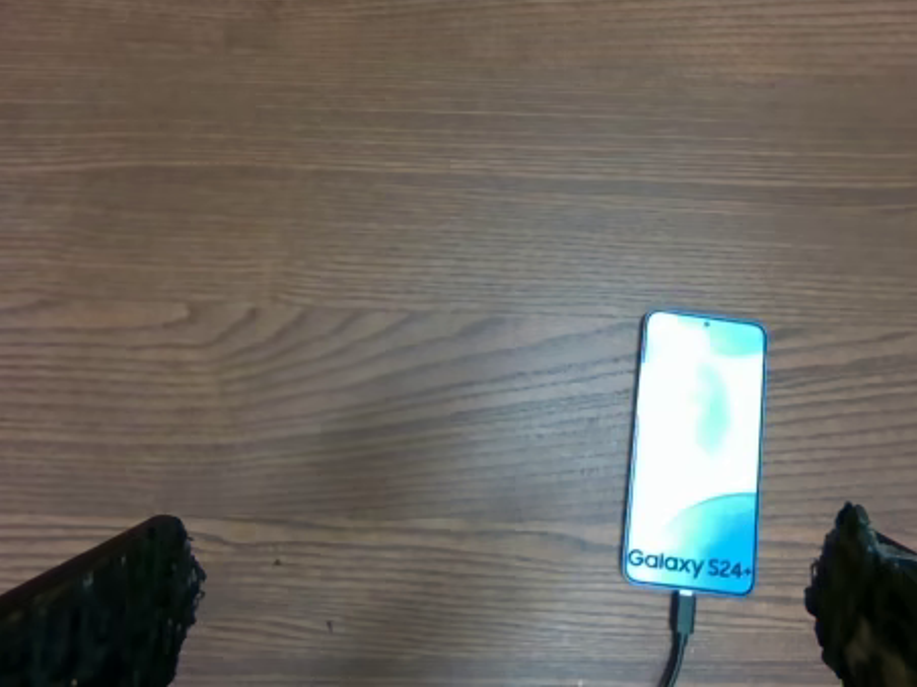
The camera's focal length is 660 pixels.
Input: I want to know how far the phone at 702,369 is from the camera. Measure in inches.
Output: 15.5 inches
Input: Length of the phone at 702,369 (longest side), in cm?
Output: 15.7 centimetres
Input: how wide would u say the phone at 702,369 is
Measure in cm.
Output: 7.4 centimetres
